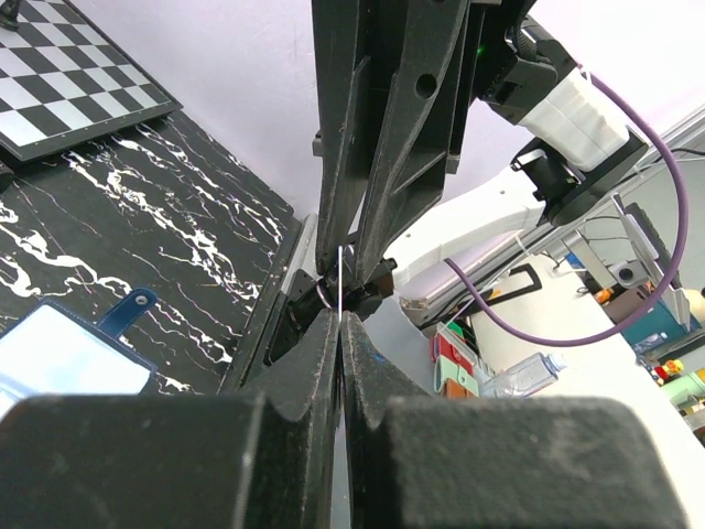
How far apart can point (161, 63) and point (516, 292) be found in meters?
1.831

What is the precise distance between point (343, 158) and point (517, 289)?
2.051 metres

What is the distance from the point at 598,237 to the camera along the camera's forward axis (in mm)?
774

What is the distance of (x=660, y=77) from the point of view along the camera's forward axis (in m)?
0.618

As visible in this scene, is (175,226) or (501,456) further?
(175,226)

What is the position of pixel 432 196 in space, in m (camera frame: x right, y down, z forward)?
(0.044, -0.036, 0.215)

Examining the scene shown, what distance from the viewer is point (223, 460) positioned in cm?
3.0

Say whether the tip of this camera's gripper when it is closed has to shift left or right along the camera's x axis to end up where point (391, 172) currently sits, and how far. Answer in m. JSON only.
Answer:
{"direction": "right", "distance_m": 0.021}

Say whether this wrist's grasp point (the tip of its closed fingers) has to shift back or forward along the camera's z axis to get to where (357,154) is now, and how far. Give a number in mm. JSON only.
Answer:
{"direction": "forward", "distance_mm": 39}

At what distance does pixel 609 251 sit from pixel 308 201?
0.560m

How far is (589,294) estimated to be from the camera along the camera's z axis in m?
2.876

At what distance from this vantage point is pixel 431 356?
797 millimetres

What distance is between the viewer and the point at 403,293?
0.868 meters

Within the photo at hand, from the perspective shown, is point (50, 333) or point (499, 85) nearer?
point (499, 85)

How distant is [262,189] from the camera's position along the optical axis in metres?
0.721

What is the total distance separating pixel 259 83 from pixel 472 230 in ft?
1.348

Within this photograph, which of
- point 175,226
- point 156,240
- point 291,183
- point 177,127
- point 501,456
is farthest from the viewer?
point 291,183

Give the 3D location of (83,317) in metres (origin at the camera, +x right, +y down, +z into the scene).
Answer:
(-0.212, 0.040, 0.347)

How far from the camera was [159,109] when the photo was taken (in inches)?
23.35

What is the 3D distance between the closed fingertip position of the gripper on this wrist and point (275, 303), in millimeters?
408

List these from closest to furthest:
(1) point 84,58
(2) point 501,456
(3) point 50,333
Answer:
(2) point 501,456 → (3) point 50,333 → (1) point 84,58

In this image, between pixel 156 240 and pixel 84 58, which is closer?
pixel 156 240

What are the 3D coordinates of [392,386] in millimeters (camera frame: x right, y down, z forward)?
(9, 22, 81)

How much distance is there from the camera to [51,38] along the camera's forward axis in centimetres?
51.3

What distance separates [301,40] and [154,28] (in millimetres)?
223

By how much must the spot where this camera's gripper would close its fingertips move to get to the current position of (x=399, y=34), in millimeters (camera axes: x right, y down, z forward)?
(25, -115, 28)

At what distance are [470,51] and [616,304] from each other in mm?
3214
